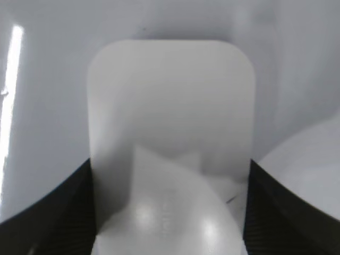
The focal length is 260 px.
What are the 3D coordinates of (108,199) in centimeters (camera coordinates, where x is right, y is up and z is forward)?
(-2.5, -3.2, 10.4)

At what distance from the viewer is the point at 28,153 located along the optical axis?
0.13 m

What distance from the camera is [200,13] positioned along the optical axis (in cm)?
10.8

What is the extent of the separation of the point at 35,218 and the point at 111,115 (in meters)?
0.04

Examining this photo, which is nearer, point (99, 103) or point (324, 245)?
point (324, 245)

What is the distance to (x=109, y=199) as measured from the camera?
10.4 cm

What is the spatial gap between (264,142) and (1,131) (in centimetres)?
12.9

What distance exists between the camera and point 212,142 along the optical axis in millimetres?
99

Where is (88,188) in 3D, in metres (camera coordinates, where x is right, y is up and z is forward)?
(-0.031, -0.026, 0.098)

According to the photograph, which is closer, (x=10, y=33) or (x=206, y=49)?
(x=206, y=49)

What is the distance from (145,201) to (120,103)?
3.9cm

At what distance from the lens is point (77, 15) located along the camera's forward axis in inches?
4.38

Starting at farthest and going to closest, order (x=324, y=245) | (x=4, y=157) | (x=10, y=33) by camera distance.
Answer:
1. (x=4, y=157)
2. (x=10, y=33)
3. (x=324, y=245)

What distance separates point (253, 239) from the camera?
0.318 feet

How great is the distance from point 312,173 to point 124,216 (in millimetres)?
91

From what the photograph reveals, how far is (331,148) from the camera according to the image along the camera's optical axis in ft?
0.40

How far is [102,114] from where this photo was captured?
97 mm

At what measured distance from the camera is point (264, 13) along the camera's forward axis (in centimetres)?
10.6

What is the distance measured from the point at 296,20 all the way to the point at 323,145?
5.8 cm

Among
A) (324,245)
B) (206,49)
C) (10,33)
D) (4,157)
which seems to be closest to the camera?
(324,245)

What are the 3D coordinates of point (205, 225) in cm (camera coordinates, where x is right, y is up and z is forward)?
(1.4, -4.3, 10.5)

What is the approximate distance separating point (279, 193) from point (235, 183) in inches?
0.78

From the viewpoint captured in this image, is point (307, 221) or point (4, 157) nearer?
point (307, 221)
